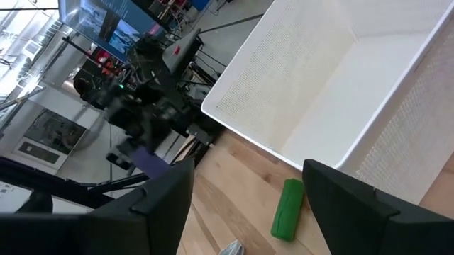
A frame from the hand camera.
Aligning the fingers with the green roll, as seen in the wrist camera, takes a vertical move of 23 centimetres down.
In the pointing direction, the distance still to close between the jaws and the green roll is 22 centimetres.
Relative to the jaws, the side-to-side position of the green roll is 9 centimetres to the right.
